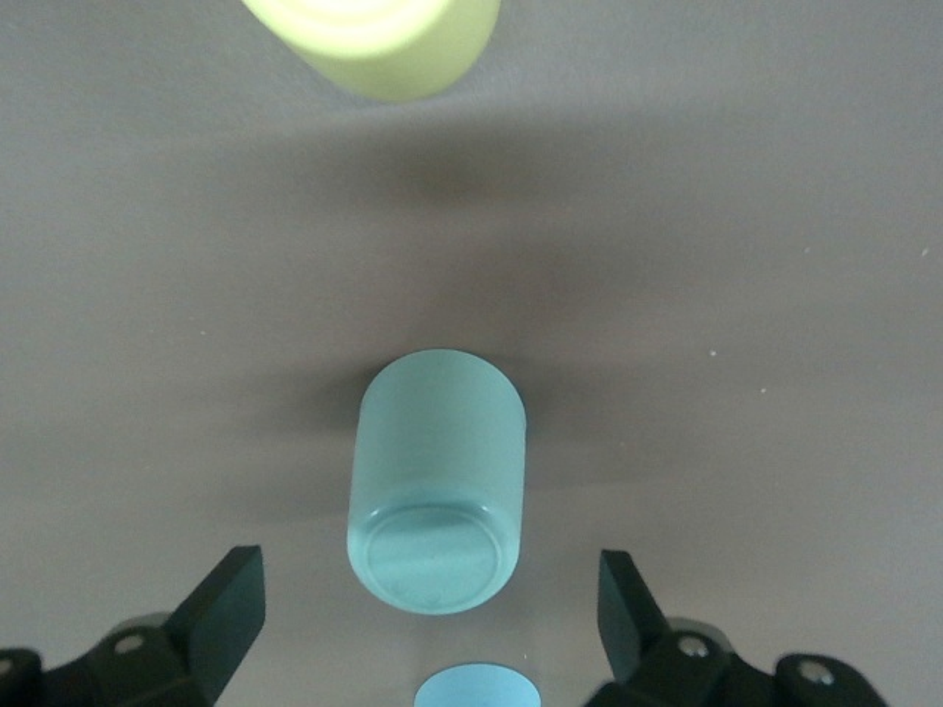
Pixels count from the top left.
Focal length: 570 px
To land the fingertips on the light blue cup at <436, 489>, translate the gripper 0.1 centimetres to the left, 1.7 centimetres up and 1.5 centimetres forward.
